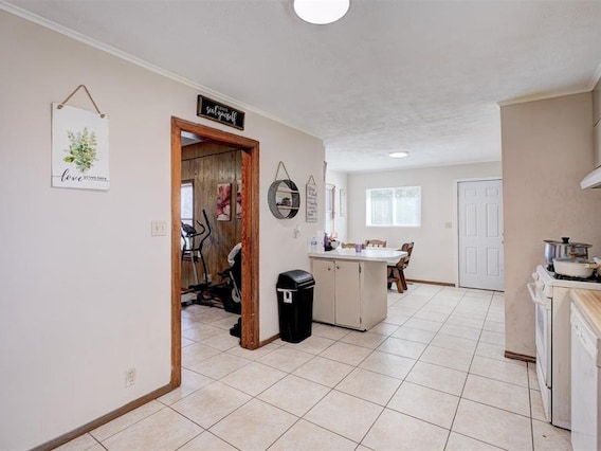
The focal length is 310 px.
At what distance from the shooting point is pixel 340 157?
5.43m

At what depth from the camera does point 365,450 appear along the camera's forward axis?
5.74 feet

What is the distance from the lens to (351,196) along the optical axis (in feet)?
23.5

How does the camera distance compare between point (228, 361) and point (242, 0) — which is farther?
point (228, 361)

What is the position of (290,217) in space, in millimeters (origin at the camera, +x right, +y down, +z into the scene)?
(-109, -92, 3639)

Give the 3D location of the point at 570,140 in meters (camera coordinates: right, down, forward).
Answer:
(2.32, -0.73, 2.57)

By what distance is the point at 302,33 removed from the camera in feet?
6.01

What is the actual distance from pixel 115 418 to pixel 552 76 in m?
3.99

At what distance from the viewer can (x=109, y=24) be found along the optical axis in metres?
1.81

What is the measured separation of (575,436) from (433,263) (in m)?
4.72

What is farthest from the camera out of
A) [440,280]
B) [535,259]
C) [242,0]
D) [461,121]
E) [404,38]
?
[440,280]

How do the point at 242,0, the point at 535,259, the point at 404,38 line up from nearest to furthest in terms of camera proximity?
the point at 242,0
the point at 404,38
the point at 535,259

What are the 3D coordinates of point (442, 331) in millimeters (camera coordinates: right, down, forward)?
(1674, 1246, 3572)

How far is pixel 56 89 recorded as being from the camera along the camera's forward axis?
1843mm

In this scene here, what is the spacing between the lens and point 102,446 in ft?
6.07

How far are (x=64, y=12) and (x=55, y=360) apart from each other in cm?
192

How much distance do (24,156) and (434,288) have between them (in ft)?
19.4

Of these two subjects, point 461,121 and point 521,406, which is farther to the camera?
point 461,121

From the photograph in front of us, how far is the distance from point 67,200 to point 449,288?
19.2 ft

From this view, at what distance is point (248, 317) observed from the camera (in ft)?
10.5

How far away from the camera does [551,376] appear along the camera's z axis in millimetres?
1875

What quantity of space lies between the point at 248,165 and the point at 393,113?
1.61 metres

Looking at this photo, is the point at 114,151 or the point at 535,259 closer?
the point at 114,151
